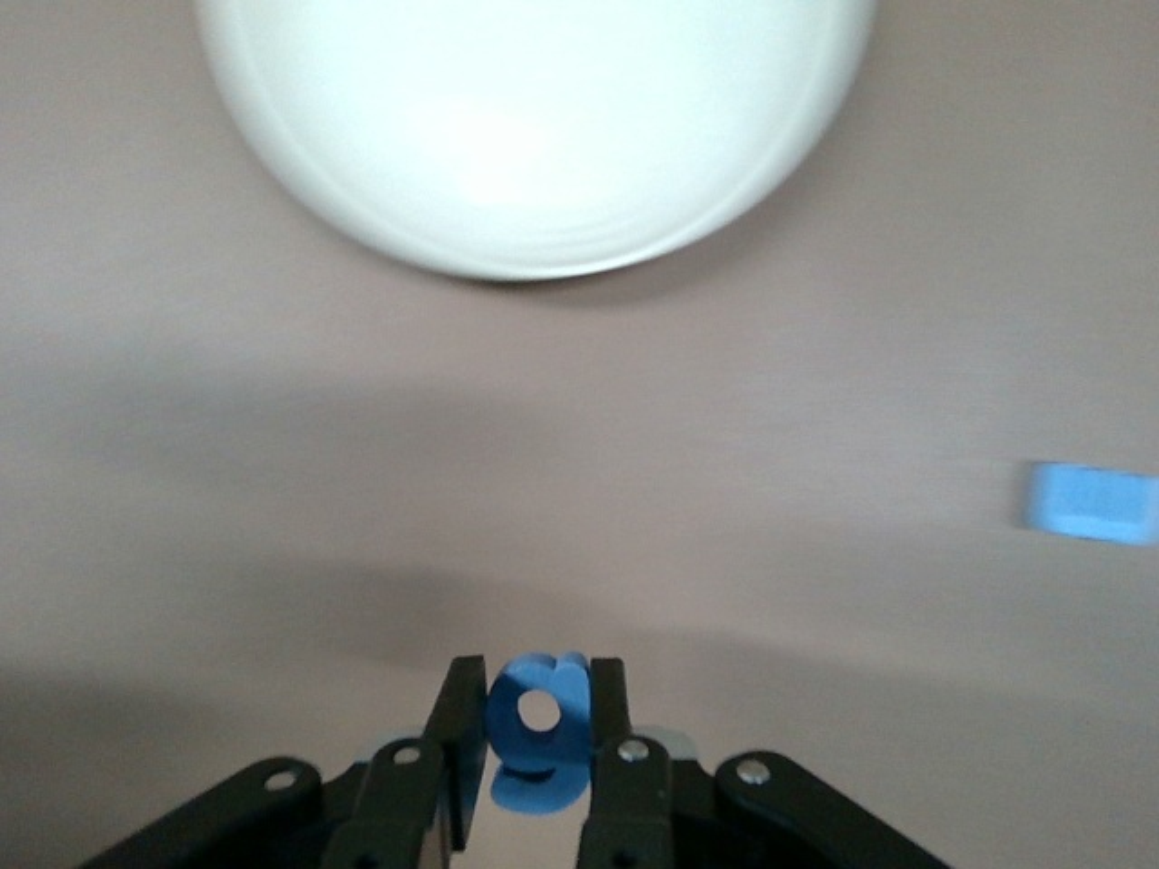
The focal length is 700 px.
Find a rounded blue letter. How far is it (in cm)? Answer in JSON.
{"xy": [540, 743], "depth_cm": 14.5}
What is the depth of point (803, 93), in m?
0.220
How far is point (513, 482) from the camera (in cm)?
24.0
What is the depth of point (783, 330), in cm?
23.9
